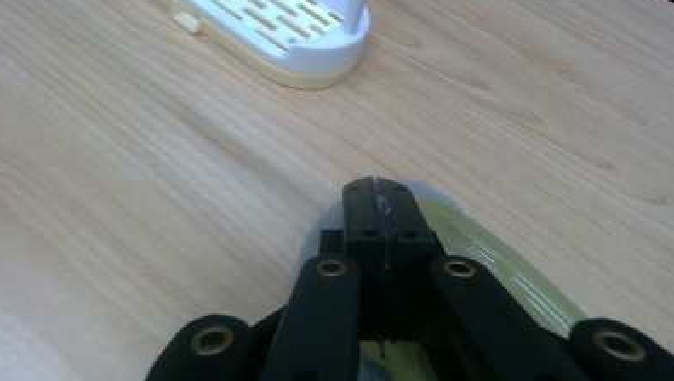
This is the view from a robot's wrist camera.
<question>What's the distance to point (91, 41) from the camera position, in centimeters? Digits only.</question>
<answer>18.1</answer>
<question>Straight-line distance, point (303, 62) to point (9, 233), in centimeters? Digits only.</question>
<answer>13.6</answer>
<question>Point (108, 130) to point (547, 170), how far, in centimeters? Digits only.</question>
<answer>21.8</answer>
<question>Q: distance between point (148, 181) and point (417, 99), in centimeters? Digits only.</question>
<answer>14.2</answer>
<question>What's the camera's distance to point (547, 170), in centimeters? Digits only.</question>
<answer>20.1</answer>
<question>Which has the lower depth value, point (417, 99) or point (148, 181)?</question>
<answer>point (148, 181)</answer>
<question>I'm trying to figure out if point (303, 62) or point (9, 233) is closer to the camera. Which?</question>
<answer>point (9, 233)</answer>
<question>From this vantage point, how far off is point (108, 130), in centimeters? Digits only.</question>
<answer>15.9</answer>
